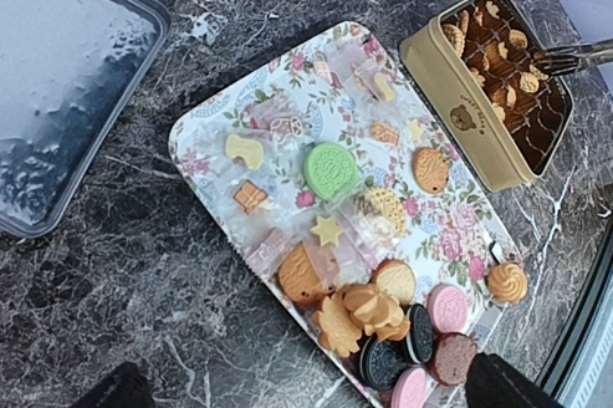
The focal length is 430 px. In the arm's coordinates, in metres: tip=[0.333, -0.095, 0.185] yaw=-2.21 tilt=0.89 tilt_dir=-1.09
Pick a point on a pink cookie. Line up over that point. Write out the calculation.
Pink cookie: pixel (409, 397)
Spot straight below the gripper: (176, 338)
Error right in the image ≈ 0.165 m
Error up in the image ≈ -0.052 m
Image right, in the arm's axes = (cos(yaw), sin(yaw)) = (cos(-2.21), sin(-2.21)) = (-0.597, -0.803)
Image up, in the arm's axes = (-sin(yaw), cos(yaw)) = (0.803, -0.597)
Move = error right × image right + error up × image up = 0.165 × (-0.597, -0.803) + (-0.052) × (0.803, -0.597) = (-0.140, -0.101) m
New position = tip + move = (0.333, -0.095) + (-0.140, -0.101) = (0.193, -0.196) m
Distance to move = √((-0.140)² + (-0.101)²) = 0.173 m
Lined up before moving (within 0.02 m)? 0.173 ≥ 0.02, so no
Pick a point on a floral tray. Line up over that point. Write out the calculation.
Floral tray: pixel (454, 225)
Spot straight below the gripper: (176, 338)
Error right in the image ≈ 0.236 m
Error up in the image ≈ 0.086 m
Image right, in the arm's axes = (cos(yaw), sin(yaw)) = (cos(-2.21), sin(-2.21)) = (-0.597, -0.803)
Image up, in the arm's axes = (-sin(yaw), cos(yaw)) = (0.803, -0.597)
Move = error right × image right + error up × image up = 0.236 × (-0.597, -0.803) + 0.086 × (0.803, -0.597) = (-0.072, -0.241) m
New position = tip + move = (0.333, -0.095) + (-0.072, -0.241) = (0.261, -0.336) m
Distance to move = √((-0.072)² + (-0.241)²) = 0.252 m
Lined up before moving (within 0.02 m)? 0.252 ≥ 0.02, so no
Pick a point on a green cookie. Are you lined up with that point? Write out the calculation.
Green cookie: pixel (330, 164)
Spot straight below the gripper: (176, 338)
Error right in the image ≈ 0.103 m
Error up in the image ≈ 0.121 m
Image right, in the arm's axes = (cos(yaw), sin(yaw)) = (cos(-2.21), sin(-2.21)) = (-0.597, -0.803)
Image up, in the arm's axes = (-sin(yaw), cos(yaw)) = (0.803, -0.597)
Move = error right × image right + error up × image up = 0.103 × (-0.597, -0.803) + 0.121 × (0.803, -0.597) = (0.036, -0.155) m
New position = tip + move = (0.333, -0.095) + (0.036, -0.155) = (0.369, -0.250) m
Distance to move = √(0.036² + (-0.155)²) = 0.159 m
Lined up (within 0.02 m)? 0.159 ≥ 0.02, so no
